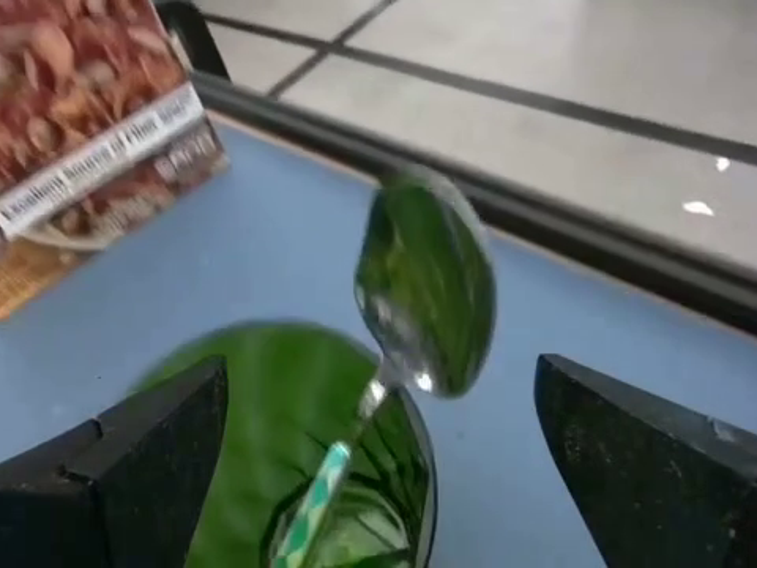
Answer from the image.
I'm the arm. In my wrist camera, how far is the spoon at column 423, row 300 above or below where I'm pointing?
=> up: 21 millimetres
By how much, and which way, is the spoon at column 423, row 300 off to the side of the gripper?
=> right: 6 millimetres
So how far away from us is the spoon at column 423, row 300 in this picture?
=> 92 millimetres
